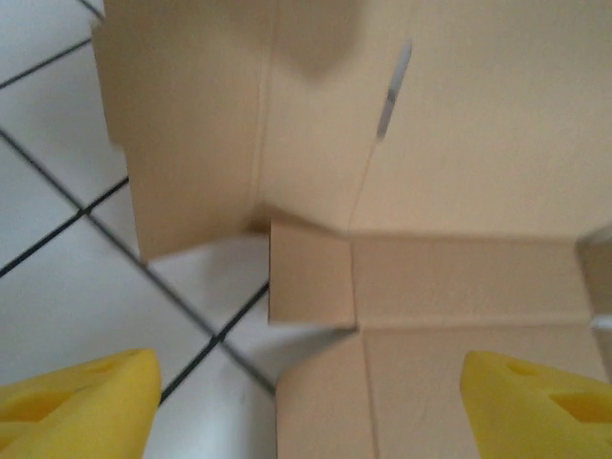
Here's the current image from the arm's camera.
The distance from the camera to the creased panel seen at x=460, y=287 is 216 millimeters.
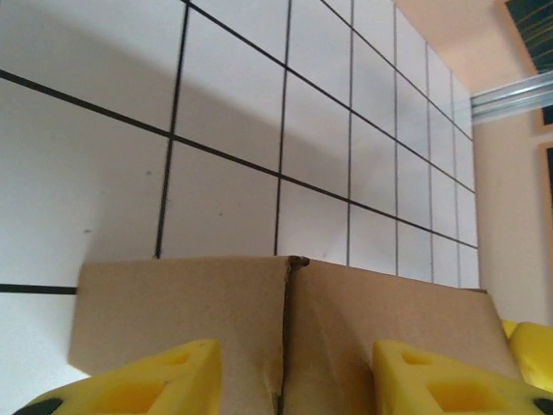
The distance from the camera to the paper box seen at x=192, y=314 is 129 millimeters.
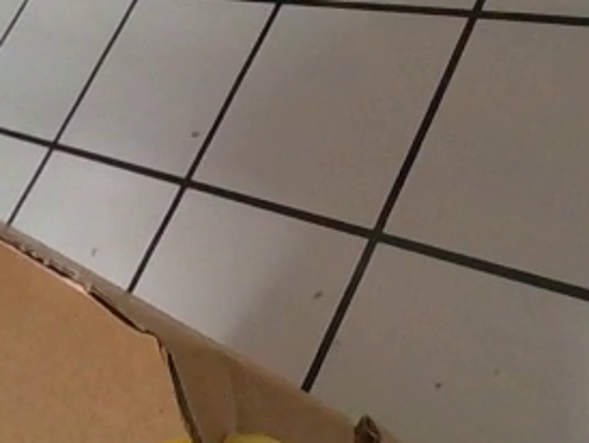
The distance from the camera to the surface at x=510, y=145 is 311 millimeters.
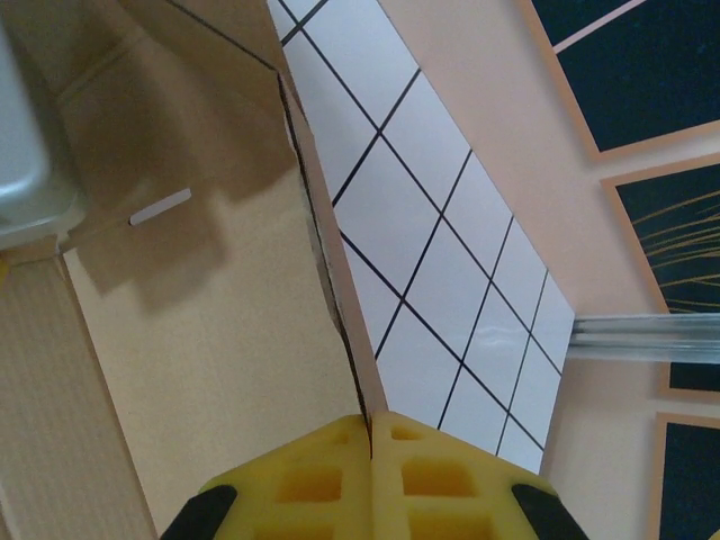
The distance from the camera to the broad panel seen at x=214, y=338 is 172 millimeters.
